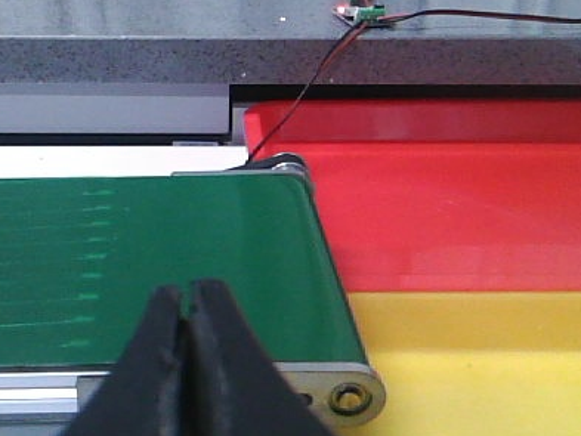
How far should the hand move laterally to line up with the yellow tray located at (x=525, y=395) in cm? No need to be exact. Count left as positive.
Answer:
-16
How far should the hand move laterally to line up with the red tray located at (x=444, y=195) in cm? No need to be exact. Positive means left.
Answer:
-18
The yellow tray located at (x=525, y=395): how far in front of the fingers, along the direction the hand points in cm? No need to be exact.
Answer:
18
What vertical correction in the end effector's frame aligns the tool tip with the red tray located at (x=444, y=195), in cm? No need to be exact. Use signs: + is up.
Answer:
-15
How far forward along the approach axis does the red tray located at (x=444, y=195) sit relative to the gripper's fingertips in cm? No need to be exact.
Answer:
38
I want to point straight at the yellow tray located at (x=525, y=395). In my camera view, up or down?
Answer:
down
